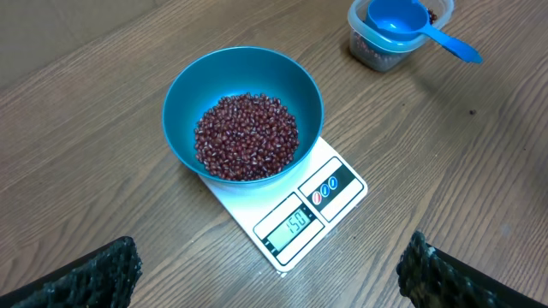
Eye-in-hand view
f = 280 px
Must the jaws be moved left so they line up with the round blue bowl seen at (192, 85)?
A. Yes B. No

A

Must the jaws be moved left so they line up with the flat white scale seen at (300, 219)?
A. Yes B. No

B

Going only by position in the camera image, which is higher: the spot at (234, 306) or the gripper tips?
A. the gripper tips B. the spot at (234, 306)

A

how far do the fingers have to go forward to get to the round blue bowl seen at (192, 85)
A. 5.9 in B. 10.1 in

B

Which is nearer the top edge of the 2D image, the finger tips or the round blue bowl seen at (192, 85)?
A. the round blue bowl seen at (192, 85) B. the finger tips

A

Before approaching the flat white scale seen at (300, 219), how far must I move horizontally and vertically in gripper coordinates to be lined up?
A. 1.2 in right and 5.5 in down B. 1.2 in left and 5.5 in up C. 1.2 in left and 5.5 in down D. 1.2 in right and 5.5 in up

A

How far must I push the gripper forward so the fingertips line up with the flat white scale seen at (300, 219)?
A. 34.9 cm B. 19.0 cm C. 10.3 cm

B

